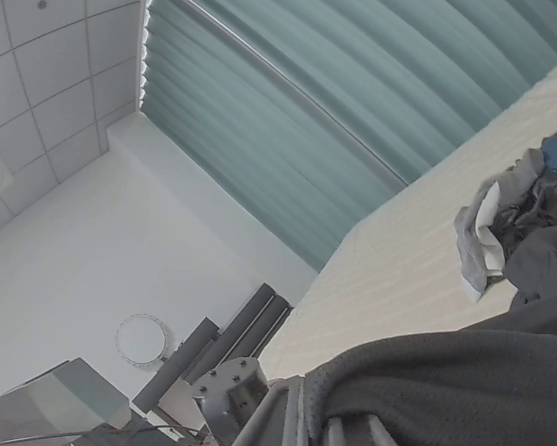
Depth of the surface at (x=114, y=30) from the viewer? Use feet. 7.5
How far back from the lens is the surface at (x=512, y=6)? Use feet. 3.4
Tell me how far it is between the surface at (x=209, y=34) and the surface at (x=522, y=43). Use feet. 6.8
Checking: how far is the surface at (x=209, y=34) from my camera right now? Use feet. 7.1
